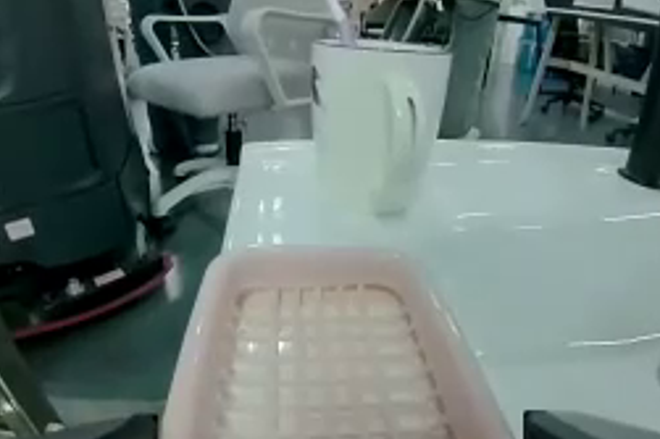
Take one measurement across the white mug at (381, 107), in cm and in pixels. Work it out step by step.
Real size ≈ 9.2 cm
Opposite edges: (381, 40), (381, 214)
Size in the image = 214 - 40 = 174 px
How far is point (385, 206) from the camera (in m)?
0.22
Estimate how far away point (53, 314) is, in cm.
68.5
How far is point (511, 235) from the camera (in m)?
0.22
